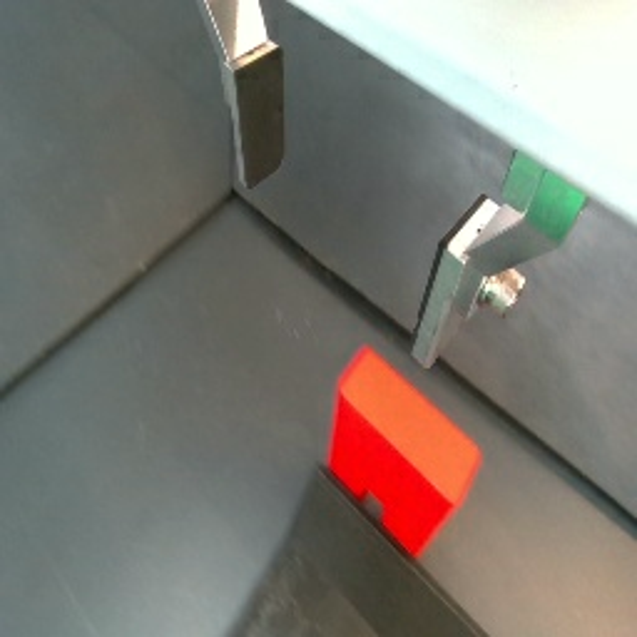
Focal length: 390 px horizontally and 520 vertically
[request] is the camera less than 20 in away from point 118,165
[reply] yes
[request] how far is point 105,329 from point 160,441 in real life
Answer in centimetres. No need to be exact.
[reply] Somewhere around 9 cm.
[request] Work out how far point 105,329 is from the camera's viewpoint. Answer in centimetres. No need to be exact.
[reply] Depth: 31 cm.
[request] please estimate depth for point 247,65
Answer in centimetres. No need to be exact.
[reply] About 15 cm from the camera.
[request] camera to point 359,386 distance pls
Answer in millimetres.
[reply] 183 mm or so.
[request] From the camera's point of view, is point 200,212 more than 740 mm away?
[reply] no
